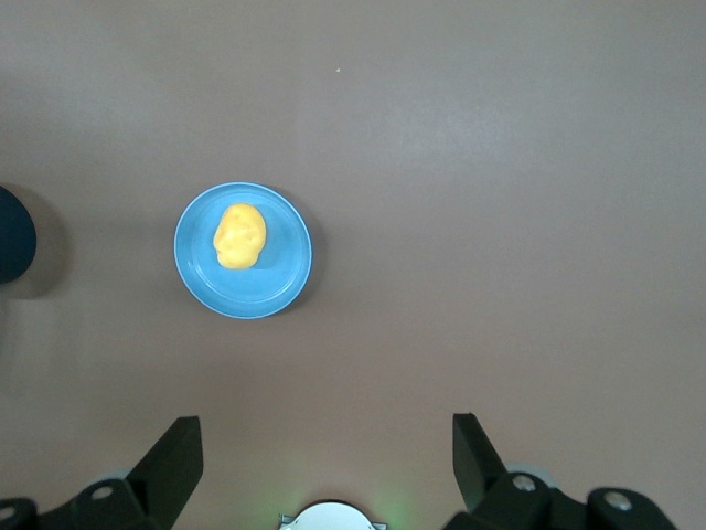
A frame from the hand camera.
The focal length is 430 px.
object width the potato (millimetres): 67
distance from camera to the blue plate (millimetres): 631
